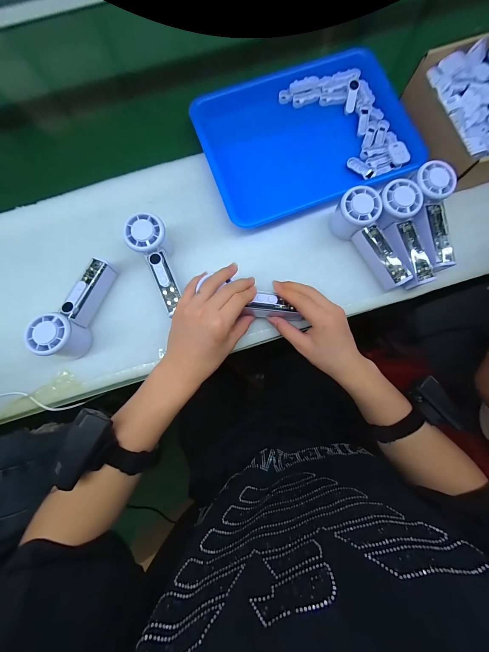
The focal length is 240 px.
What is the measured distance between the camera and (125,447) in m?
0.269

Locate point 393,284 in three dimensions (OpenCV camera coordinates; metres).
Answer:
(0.217, -0.060, 0.355)

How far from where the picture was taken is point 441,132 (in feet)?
1.237

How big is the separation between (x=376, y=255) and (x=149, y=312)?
36.6cm

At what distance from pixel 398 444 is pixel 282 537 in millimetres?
214

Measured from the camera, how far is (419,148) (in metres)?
0.402

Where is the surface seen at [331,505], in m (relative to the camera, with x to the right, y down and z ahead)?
(0.086, 0.179, 0.243)

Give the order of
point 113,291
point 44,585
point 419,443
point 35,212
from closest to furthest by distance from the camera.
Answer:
point 44,585 < point 419,443 < point 113,291 < point 35,212

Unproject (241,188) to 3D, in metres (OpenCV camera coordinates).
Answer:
(-0.005, -0.231, 0.409)

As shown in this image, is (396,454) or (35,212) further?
(35,212)

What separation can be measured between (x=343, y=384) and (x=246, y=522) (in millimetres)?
199

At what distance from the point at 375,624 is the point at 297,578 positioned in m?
0.254

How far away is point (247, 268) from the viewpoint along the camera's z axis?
39.3cm

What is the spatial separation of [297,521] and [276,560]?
42 mm

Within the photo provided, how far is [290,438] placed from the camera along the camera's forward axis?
559 millimetres

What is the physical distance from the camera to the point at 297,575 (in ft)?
0.614

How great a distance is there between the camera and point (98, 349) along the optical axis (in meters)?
0.373

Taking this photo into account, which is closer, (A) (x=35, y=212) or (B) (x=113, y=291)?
(B) (x=113, y=291)

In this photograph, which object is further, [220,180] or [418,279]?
[220,180]

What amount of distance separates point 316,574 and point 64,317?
0.387 m

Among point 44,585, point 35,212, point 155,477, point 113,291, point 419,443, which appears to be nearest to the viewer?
point 44,585

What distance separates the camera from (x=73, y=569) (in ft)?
0.765

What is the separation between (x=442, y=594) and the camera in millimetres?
298
